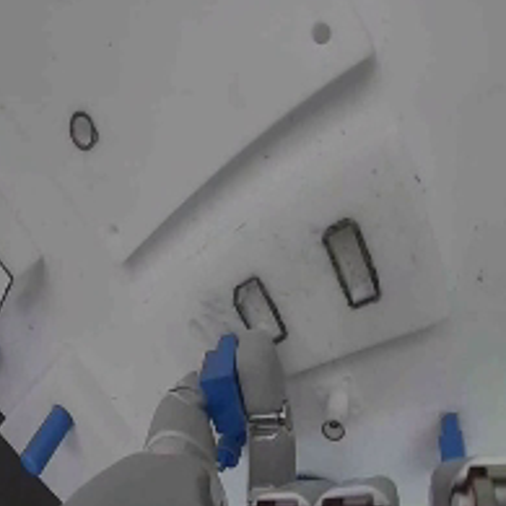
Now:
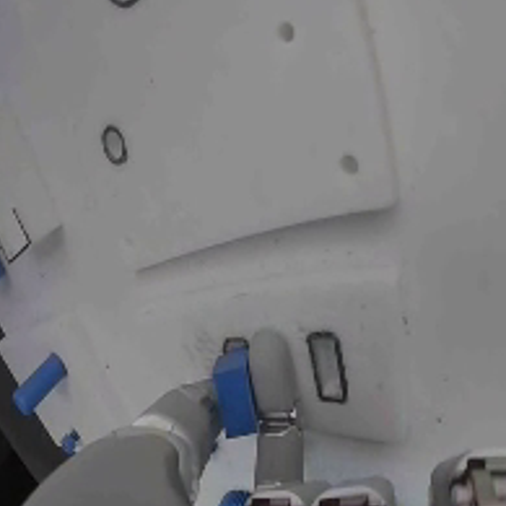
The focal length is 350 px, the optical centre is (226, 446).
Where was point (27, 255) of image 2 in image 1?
[12, 303]
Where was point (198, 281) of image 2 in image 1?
[193, 242]
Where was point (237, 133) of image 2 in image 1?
[204, 55]
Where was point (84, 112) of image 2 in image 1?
[47, 114]
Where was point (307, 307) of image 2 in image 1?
[315, 205]
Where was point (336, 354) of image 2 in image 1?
[357, 243]
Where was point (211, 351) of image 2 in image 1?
[221, 312]
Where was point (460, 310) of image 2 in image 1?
[465, 142]
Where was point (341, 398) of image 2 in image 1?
[373, 294]
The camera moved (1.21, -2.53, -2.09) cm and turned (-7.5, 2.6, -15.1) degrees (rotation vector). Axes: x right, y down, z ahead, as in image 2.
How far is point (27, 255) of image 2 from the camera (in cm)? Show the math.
Match in image 1: (12, 303)
Lens distortion: too large to triangulate
Depth by eye ≈ 18.9 cm
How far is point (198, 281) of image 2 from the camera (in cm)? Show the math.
Match in image 1: (193, 242)
Lens distortion: too large to triangulate
Depth by eye ≈ 13.4 cm
